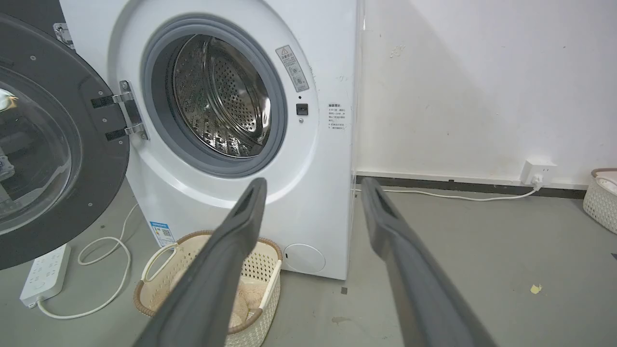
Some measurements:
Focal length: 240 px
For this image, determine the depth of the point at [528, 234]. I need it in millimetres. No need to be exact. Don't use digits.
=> Seven hundred fifty-two millimetres.
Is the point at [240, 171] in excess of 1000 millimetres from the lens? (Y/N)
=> N.
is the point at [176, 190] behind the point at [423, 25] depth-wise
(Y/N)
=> N.
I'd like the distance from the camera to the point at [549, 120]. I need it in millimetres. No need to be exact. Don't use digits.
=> Seven hundred ninety millimetres.
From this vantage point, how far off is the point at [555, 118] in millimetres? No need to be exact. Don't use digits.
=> Seven hundred eighty-two millimetres.
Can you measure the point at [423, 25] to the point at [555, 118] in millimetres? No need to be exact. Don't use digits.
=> Five hundred sixty-six millimetres.
